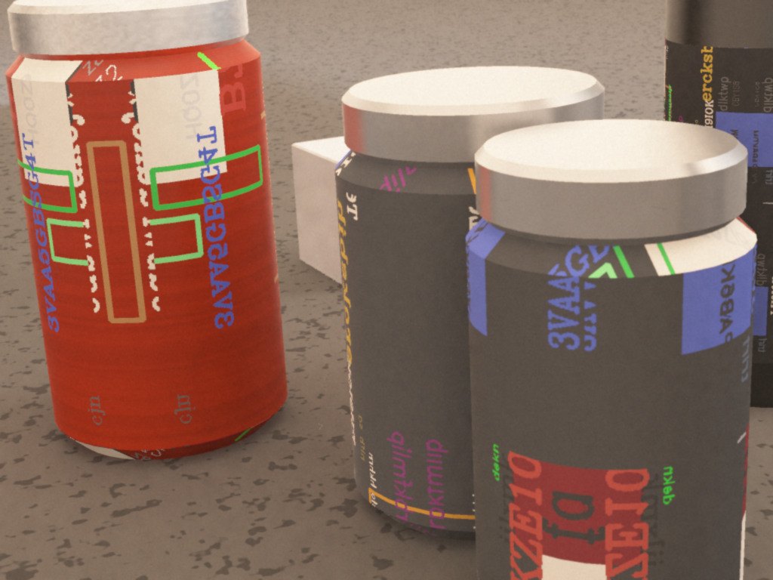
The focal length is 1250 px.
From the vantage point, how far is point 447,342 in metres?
0.30

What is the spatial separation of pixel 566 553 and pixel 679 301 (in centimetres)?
5.8

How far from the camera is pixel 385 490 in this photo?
0.33 m

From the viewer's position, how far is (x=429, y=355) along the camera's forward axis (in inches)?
12.03

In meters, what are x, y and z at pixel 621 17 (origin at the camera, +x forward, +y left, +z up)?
(1.514, -0.285, 0.330)

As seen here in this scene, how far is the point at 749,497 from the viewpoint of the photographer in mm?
340

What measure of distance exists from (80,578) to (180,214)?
10.4 cm

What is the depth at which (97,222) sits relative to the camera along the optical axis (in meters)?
0.35

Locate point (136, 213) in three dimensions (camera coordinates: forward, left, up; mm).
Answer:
(352, 71, 22)

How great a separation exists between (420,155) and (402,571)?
10.4cm

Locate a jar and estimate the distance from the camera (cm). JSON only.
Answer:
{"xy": [611, 352], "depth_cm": 24.2}

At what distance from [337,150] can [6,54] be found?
1.04 metres

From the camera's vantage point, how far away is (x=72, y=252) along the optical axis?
360 millimetres

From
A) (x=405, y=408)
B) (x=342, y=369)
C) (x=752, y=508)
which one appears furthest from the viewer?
(x=342, y=369)

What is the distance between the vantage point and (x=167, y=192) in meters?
0.35

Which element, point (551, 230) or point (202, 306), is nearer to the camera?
point (551, 230)

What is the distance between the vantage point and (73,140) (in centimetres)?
34.8

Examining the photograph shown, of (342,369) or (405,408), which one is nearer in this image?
(405,408)
